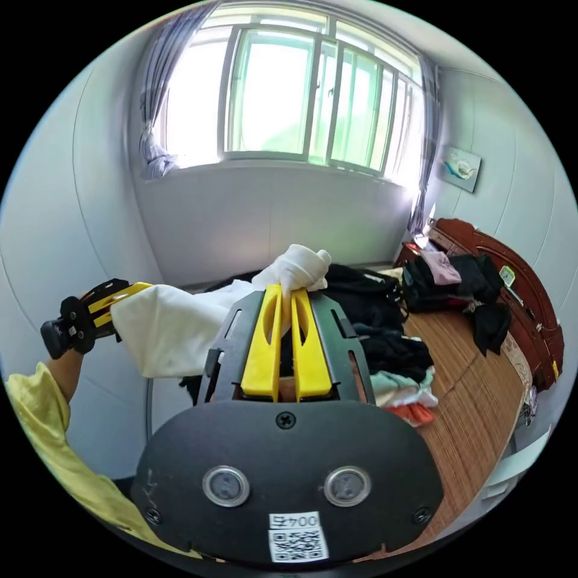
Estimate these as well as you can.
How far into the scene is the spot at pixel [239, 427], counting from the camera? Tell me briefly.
About 1.6 inches from the camera.
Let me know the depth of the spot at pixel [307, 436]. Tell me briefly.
Depth: 1.6 inches.
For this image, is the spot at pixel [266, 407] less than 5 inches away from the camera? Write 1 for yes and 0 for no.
1
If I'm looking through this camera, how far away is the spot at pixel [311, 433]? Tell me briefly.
Roughly 1.6 inches.
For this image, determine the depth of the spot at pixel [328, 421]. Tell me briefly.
Maybe 1.7 inches.
